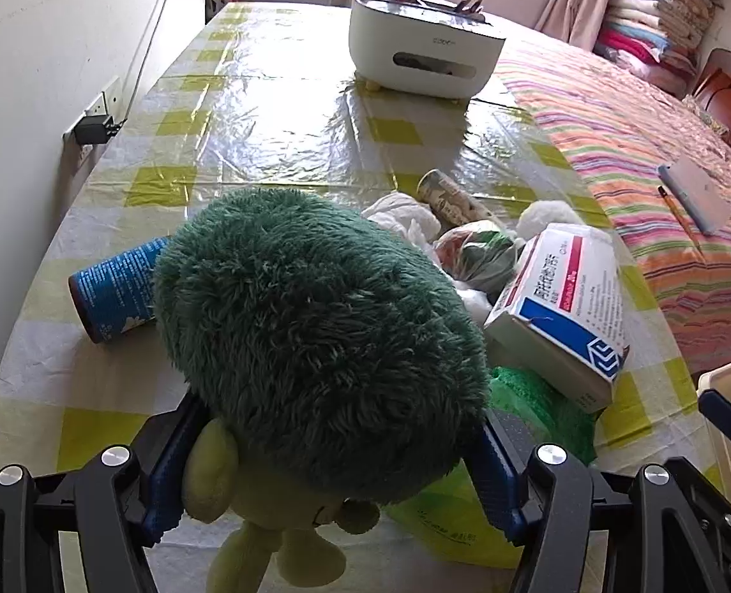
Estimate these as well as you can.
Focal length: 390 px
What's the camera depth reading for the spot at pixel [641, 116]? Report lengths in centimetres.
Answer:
82.2 cm
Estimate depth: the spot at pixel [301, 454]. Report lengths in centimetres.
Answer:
8.1 cm
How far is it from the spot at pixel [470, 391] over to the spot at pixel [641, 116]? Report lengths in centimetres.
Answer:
118.0 cm
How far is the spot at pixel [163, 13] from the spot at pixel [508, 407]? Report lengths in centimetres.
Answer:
121.5 cm
